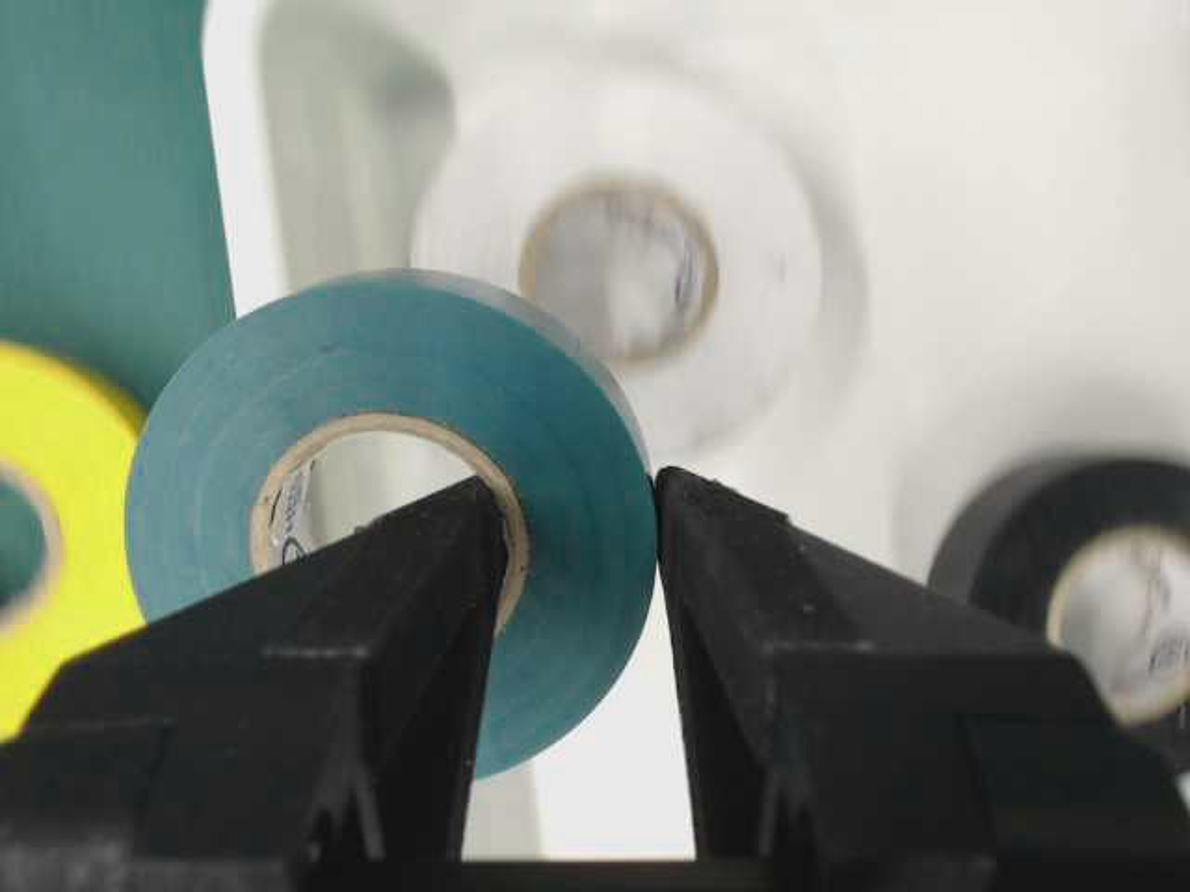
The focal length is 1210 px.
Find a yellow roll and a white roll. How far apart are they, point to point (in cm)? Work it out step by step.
Yellow roll: at (67, 426), depth ≈ 21.4 cm
White roll: at (614, 199), depth ≈ 22.4 cm
Difference in the image plane ≈ 10.6 cm
Depth difference = 22.4 - 21.4 = 1.0 cm
Total distance = √(difference in the image plane² + depth difference²) = √(10.6² + 1.0²) = 10.6 cm
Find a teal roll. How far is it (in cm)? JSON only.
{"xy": [449, 352], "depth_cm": 13.4}
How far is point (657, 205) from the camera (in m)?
0.224
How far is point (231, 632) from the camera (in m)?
0.093
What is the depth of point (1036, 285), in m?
0.249
